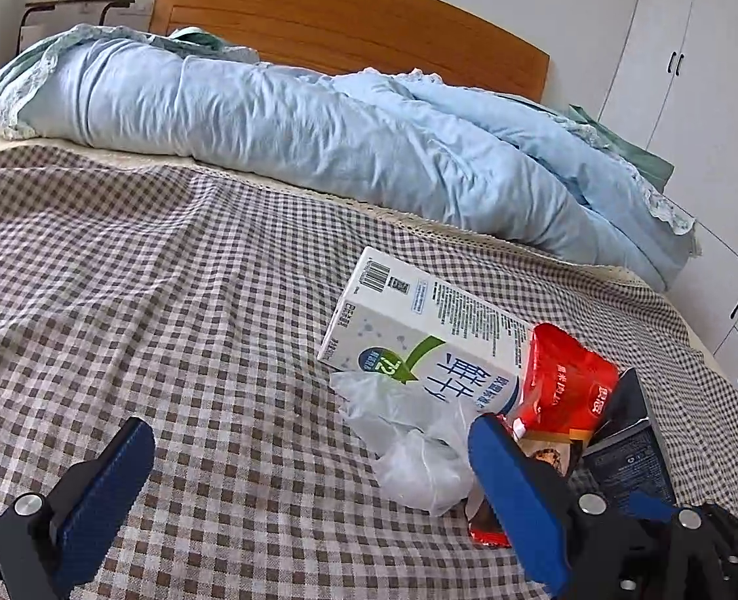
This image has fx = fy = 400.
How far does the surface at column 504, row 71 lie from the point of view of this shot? 62.9 in.
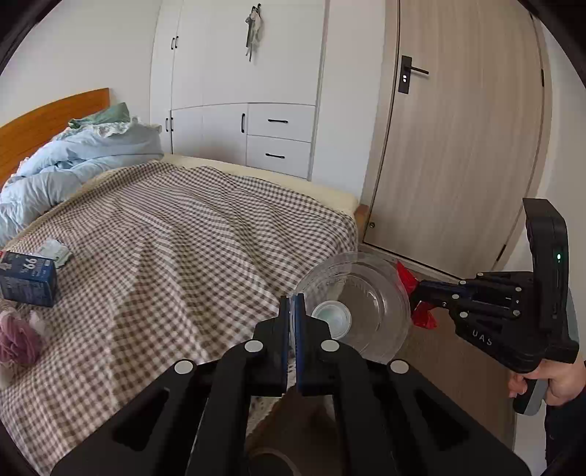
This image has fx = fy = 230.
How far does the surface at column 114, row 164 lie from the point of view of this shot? 22.7 in.
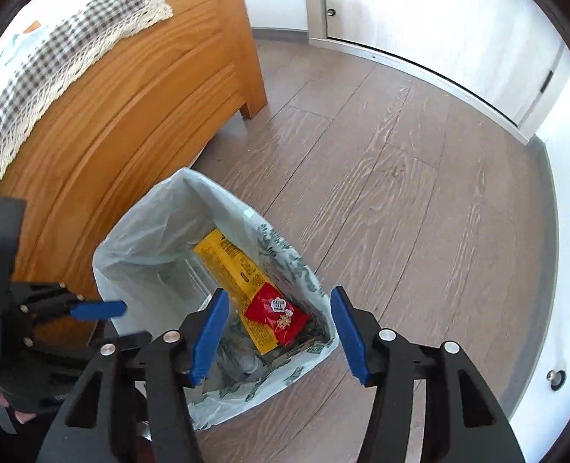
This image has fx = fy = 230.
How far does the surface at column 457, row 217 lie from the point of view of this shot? 15.4 in.
